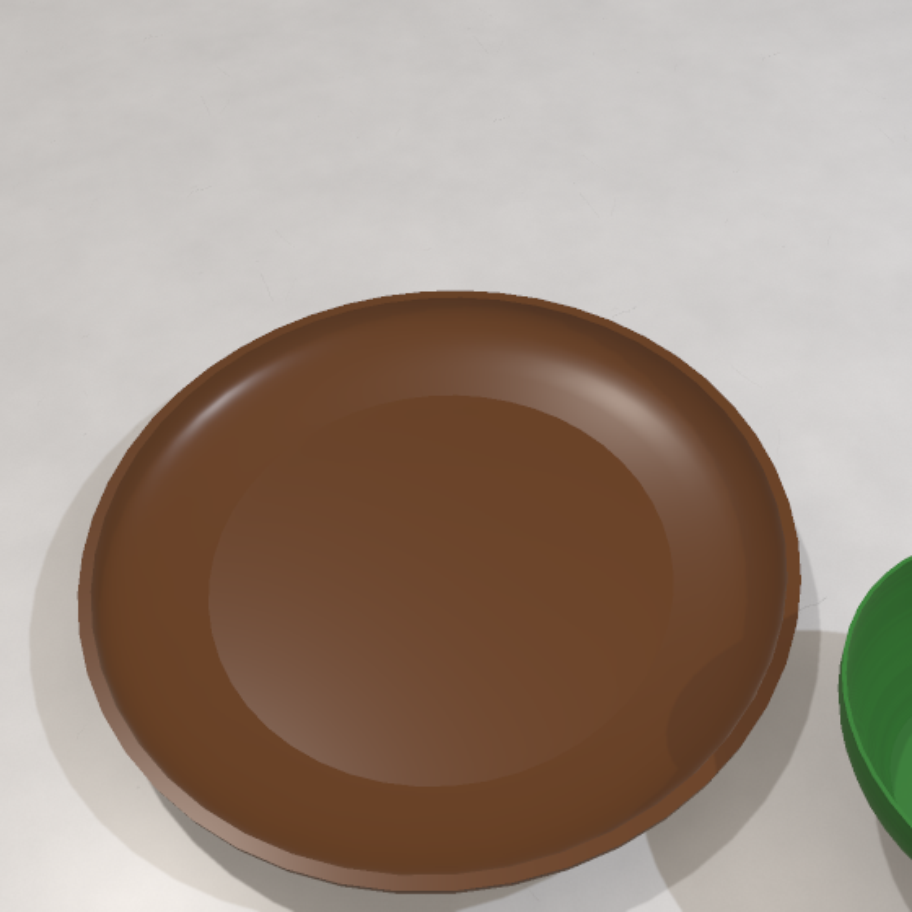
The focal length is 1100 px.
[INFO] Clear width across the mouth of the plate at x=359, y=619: 0.25 metres
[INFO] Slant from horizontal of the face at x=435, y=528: 0°
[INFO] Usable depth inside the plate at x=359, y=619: 0.02 metres
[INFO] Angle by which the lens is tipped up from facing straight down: 40°
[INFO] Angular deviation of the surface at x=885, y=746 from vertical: 40°
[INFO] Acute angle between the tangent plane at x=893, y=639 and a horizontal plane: 63°
